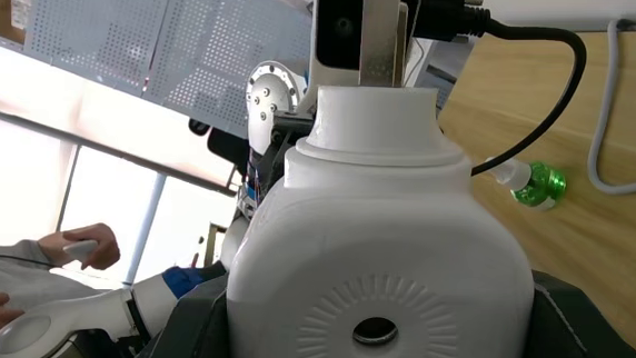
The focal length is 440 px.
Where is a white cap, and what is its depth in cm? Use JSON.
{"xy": [513, 173], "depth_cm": 41.8}
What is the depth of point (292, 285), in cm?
7.5
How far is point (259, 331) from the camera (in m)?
0.078
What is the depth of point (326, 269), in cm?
7.4
